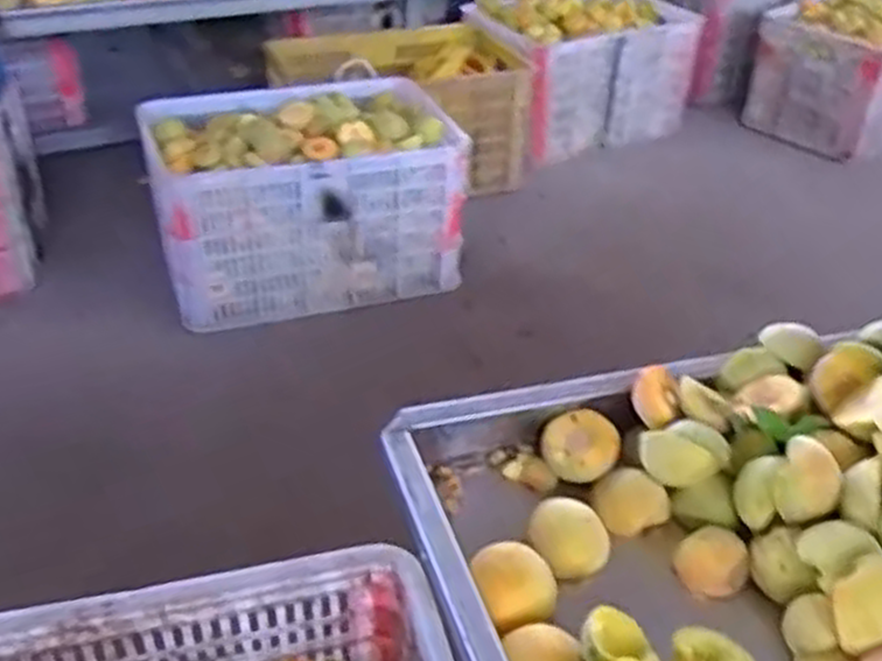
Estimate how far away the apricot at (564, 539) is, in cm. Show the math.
Edge pixels: (569, 497), (569, 582)
Actual size ≈ 6.4 cm
Size in the image = 582 − 497 = 85 px
Focal length ≈ 910 px
Distance = focal length × actual size ÷ size in the image = 910 × 6.4 ÷ 85 = 68.5 cm
